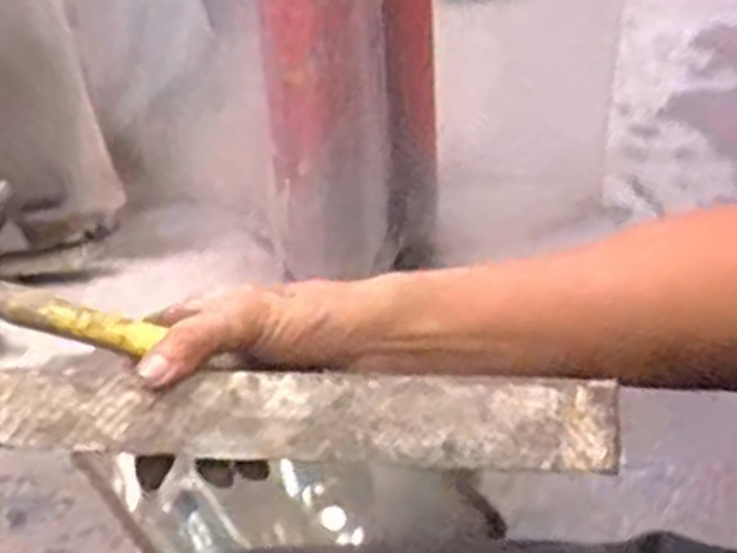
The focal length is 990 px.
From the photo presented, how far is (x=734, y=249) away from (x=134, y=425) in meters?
0.290

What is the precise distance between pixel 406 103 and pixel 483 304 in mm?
1087

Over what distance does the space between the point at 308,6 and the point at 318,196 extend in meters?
0.271

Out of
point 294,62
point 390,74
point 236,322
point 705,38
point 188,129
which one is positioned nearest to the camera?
point 236,322

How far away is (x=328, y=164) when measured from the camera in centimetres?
143.8

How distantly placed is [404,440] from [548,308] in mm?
103

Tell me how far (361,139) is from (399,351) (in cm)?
101.5

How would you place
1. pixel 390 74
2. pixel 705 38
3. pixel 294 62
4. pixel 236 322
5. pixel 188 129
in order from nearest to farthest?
pixel 236 322 < pixel 294 62 < pixel 390 74 < pixel 188 129 < pixel 705 38

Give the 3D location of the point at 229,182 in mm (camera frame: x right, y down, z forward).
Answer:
(-267, -179, 1895)

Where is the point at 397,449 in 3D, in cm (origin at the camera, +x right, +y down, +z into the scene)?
(1.3, 7.7, 43.9)

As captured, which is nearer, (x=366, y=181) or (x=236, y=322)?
(x=236, y=322)

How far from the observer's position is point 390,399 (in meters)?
0.440

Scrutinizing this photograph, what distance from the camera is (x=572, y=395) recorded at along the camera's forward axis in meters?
0.425

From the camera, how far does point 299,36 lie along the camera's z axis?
135.1 cm

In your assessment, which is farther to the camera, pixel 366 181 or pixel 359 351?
pixel 366 181

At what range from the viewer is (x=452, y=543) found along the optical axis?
63.5 centimetres

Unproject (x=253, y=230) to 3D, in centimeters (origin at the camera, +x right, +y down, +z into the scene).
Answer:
(-19.5, -7.7, 167.7)

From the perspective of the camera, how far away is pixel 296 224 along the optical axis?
1.488 m

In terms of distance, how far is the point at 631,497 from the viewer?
1140 mm

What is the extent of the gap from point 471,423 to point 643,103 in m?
2.283

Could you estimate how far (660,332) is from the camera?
18.74 inches

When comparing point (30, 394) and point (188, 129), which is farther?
point (188, 129)

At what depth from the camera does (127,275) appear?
1670 millimetres
